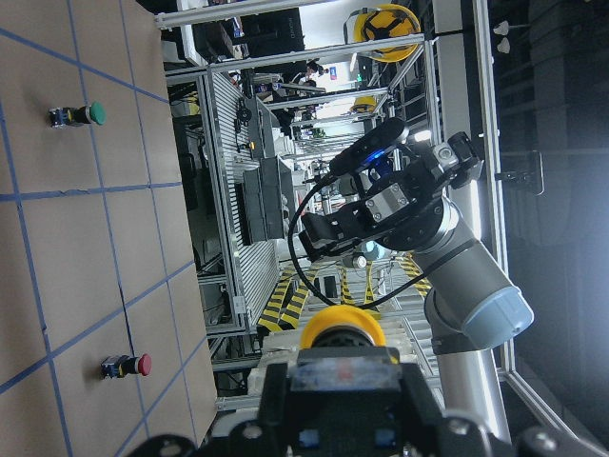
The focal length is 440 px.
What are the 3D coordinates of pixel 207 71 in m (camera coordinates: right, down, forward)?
(-0.414, -0.661, 1.842)

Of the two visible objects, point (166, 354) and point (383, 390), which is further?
point (166, 354)

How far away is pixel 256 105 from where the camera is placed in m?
2.45

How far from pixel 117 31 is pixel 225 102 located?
1.00 m

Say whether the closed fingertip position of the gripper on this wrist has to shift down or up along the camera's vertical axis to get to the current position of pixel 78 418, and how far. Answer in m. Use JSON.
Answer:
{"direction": "down", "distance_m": 0.245}

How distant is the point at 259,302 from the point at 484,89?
1342 mm

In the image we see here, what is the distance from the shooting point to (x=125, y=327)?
2.915ft

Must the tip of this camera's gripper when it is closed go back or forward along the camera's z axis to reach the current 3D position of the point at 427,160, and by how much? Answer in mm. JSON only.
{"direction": "forward", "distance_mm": 178}

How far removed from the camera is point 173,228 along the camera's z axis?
3.979 ft

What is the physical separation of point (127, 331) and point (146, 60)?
705 millimetres

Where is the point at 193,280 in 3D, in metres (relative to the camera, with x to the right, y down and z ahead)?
(-0.338, 0.149, 1.315)

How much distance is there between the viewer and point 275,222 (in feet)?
6.56

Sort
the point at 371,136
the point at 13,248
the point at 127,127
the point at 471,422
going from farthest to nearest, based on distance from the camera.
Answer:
the point at 127,127 → the point at 13,248 → the point at 371,136 → the point at 471,422

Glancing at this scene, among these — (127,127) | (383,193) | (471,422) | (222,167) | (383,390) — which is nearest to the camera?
(471,422)

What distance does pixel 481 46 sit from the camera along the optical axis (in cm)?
137.7

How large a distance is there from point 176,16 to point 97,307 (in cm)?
86.7

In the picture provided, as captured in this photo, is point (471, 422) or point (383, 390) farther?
point (383, 390)

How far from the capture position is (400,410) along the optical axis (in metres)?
0.14

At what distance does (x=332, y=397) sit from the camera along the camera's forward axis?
0.447 feet

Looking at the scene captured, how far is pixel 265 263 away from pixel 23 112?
1.81 meters

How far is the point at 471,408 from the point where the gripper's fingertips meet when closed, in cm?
47.5

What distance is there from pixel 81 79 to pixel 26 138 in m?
0.23

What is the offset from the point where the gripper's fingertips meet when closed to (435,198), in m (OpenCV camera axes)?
(0.095, -0.084, 0.211)

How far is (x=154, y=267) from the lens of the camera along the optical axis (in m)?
1.06

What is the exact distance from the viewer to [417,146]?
1.338 ft

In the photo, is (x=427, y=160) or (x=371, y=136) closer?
(x=427, y=160)

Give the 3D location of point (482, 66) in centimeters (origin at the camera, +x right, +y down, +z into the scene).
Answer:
(54.7, -51.1, 137.1)
